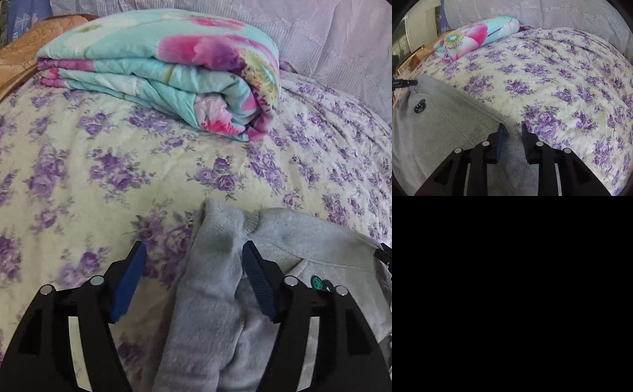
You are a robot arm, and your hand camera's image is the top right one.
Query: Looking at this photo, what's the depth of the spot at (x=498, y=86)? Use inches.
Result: It's about 7.7 in away.
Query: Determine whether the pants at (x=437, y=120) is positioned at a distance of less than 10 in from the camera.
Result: yes
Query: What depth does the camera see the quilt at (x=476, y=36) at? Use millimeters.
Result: Its depth is about 266 mm.
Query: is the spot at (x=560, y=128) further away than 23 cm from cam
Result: no
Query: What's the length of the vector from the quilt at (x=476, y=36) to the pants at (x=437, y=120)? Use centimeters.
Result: Approximately 31.7 cm.
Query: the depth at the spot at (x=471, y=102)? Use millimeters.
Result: Depth: 159 mm.
